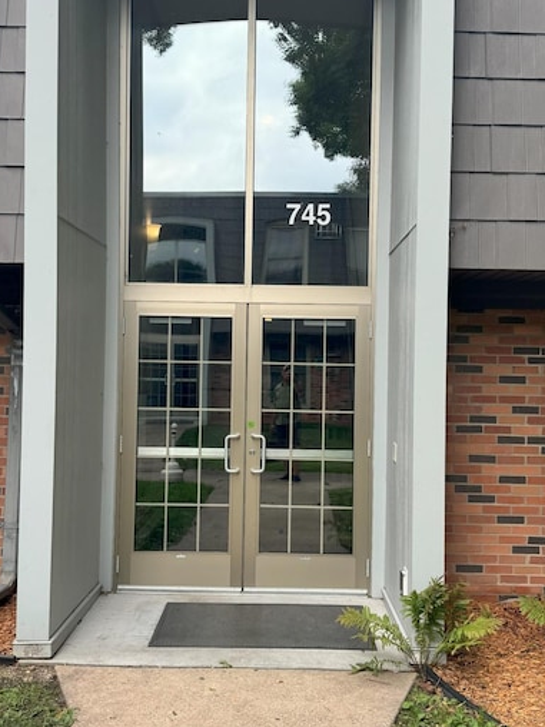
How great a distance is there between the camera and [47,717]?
3869 millimetres

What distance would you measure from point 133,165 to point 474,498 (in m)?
3.40

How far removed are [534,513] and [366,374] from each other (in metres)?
1.51

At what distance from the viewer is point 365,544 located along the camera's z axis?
5836 mm

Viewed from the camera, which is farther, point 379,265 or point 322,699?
point 379,265

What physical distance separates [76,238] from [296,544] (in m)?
2.63

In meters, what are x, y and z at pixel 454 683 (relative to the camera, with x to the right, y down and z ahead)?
(0.95, 1.67, 4.24)

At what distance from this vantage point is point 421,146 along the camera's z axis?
4.53 m

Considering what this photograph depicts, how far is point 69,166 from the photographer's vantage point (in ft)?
15.8

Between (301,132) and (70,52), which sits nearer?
(70,52)

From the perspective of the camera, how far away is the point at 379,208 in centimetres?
585

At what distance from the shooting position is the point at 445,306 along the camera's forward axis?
179 inches

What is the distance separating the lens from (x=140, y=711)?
397cm

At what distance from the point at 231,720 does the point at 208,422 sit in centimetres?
235

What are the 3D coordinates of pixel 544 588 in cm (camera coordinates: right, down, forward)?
(189, 156, 562)

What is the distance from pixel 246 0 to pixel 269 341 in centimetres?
249

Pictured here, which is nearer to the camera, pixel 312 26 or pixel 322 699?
pixel 322 699

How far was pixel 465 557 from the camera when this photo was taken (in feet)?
18.4

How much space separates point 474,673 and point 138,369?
3.01 m

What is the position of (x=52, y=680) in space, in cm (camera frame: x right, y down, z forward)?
(-116, 167, 430)

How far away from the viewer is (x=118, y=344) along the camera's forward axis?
5.83 m
